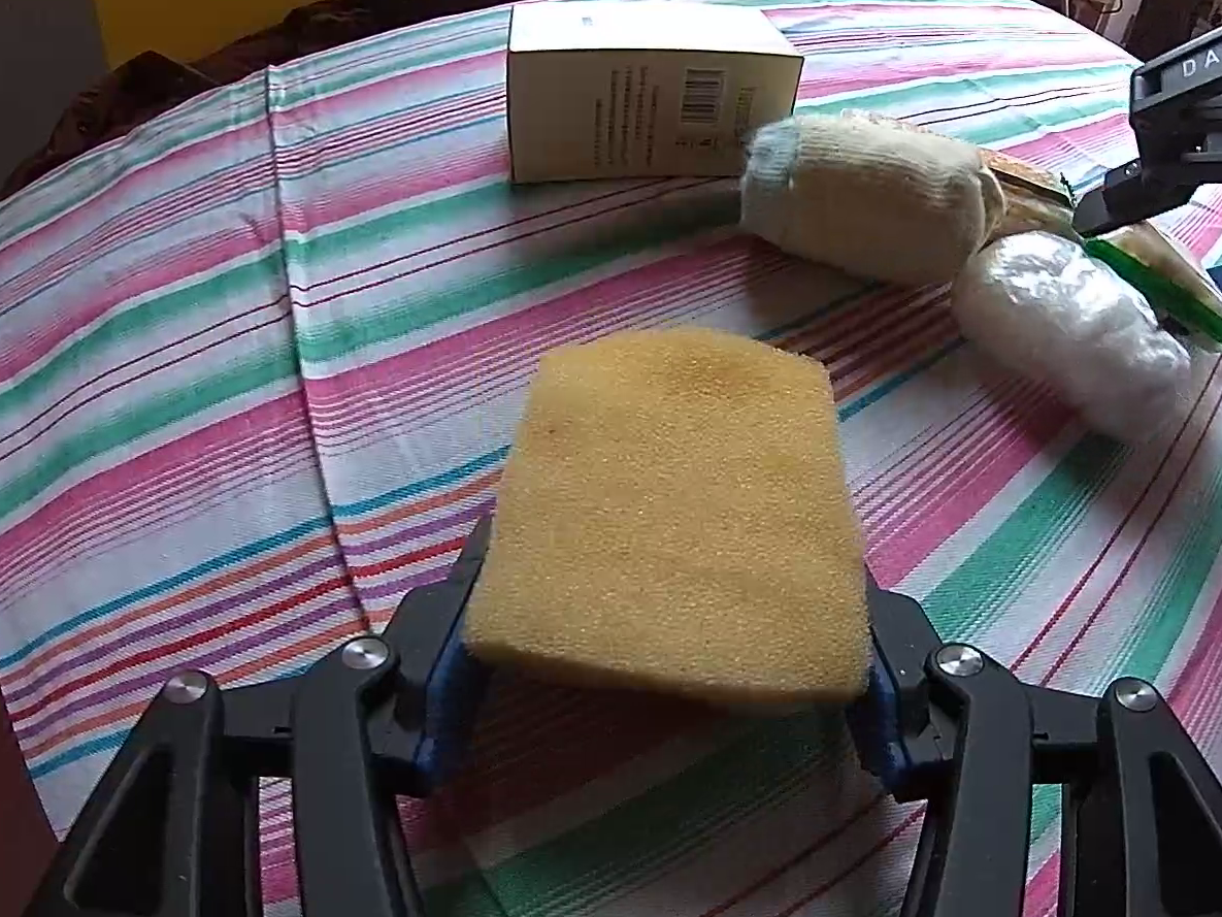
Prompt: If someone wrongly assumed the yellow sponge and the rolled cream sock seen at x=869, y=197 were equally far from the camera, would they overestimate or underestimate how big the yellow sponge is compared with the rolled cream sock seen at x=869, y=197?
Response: overestimate

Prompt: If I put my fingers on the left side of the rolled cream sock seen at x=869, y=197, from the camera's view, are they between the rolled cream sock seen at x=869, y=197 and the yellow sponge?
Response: yes

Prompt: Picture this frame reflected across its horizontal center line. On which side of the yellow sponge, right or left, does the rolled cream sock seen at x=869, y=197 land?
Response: right

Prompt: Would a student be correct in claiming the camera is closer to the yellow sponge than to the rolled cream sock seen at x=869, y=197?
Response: yes

